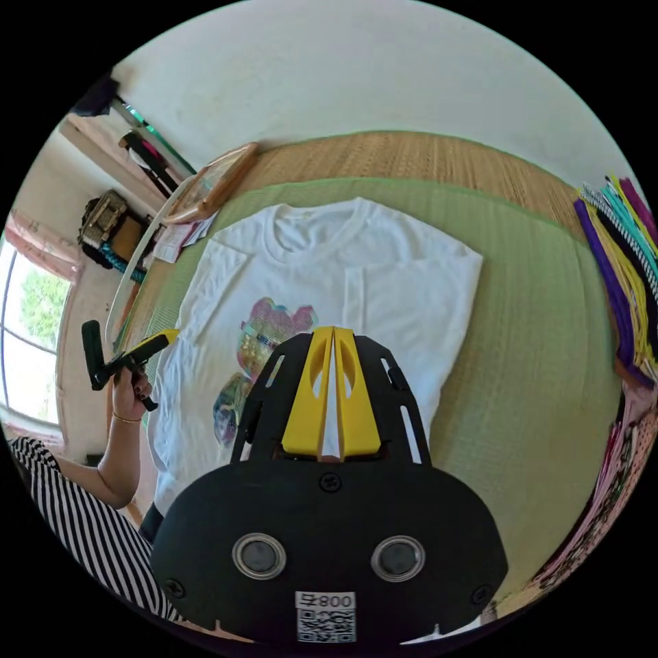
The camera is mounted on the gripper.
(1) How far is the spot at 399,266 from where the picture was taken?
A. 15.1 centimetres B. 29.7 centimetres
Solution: B.
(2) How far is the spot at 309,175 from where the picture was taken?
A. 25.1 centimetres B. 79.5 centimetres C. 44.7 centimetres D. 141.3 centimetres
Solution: C.
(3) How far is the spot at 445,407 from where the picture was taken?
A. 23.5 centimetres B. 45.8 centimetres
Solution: A.
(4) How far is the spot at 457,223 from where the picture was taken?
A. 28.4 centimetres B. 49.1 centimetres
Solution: A.
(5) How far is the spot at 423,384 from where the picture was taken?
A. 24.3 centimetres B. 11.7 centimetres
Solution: A.
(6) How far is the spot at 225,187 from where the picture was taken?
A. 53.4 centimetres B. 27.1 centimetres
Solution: A.
